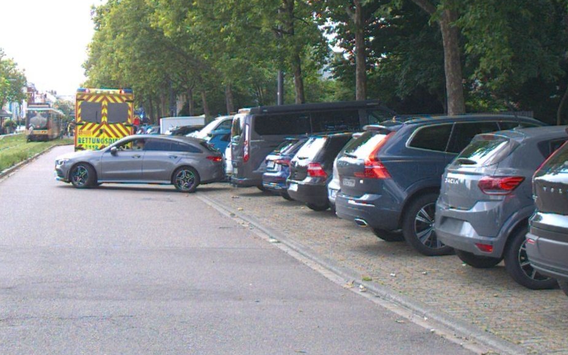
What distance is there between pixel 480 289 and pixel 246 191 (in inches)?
623

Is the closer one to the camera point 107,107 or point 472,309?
point 472,309

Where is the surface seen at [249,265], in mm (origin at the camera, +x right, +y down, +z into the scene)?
(-420, 993, 11891)

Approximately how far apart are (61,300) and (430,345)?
3.51 metres

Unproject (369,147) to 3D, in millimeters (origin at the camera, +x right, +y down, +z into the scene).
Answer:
(1057, -360, 12550)

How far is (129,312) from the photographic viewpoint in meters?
8.57

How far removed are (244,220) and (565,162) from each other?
10120mm

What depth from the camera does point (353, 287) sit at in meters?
10.4

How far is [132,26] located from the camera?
6366 centimetres

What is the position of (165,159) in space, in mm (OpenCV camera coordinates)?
(-3116, -444, 26017)

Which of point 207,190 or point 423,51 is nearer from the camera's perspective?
point 207,190

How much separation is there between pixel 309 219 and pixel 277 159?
367cm

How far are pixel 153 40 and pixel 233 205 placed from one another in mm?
44730

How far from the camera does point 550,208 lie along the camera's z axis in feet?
27.2

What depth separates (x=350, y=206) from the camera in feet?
42.3

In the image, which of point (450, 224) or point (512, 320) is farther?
point (450, 224)

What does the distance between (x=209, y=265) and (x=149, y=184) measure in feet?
56.4

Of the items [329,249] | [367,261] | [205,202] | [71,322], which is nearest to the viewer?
[71,322]

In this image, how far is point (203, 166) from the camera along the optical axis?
2602cm

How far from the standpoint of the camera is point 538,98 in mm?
35523

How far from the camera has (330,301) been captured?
9.45 m

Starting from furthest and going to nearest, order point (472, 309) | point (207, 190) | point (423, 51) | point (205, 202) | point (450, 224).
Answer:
point (423, 51) → point (207, 190) → point (205, 202) → point (450, 224) → point (472, 309)

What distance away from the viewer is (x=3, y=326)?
7862 millimetres
